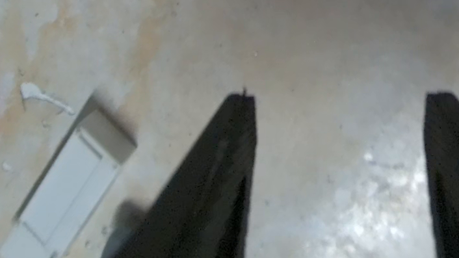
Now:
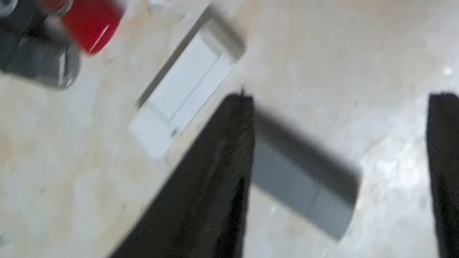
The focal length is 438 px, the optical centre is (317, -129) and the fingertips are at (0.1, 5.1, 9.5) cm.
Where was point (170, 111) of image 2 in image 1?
[47, 230]
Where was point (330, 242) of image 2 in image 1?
out of view
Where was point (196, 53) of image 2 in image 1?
[73, 157]
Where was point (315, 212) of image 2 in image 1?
out of view
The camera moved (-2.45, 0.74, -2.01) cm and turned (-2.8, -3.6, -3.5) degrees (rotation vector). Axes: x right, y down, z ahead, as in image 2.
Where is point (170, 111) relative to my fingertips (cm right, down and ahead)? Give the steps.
Same point in image 1: (47, 230)
Lens distortion: small
With the camera's turn undone = (47, 230) rotated by (2.8, 3.6, 3.5) degrees = (73, 169)
Parallax in x = 73 - 170 = -97 px
Pixels from centre = 73 - 317 = -244 px
Depth = (focal length * move right - pixels from centre * move ahead) / parallax = (438 * (-2.45) - (-244) * (-2.01)) / (-97) = (-1073.1 - 490.44) / (-97) = -1563.54 / (-97) = 16.1 cm
Right of the camera ~ -5.4 cm
Down from the camera ~ 8.2 cm
From the fingertips = (right, down, depth) - fingertips = (-5.4, 8.2, 16.1) - (0.1, 5.1, 9.5) = (-5.5, 3.1, 6.6) cm
Would the fingertips close on that exact spot? no
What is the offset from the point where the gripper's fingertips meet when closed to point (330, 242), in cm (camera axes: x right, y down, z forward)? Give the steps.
Same point in image 1: out of view, so can't triangulate
Estimated depth ~ 15.8 cm
Right of the camera ~ 0.4 cm
Down from the camera ~ 12.5 cm
From the fingertips = (right, down, depth) - fingertips = (0.4, 12.5, 15.8) - (0.1, 5.1, 9.5) = (0.3, 7.4, 6.3) cm
Would the fingertips close on that exact spot? no
